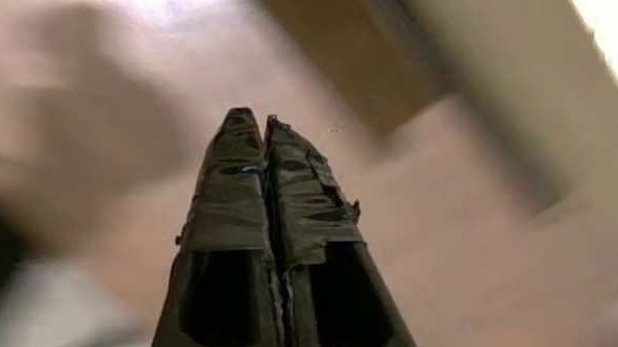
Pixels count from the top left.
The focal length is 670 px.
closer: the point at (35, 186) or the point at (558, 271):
the point at (35, 186)
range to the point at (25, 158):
588 millimeters
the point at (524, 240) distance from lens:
733 millimeters
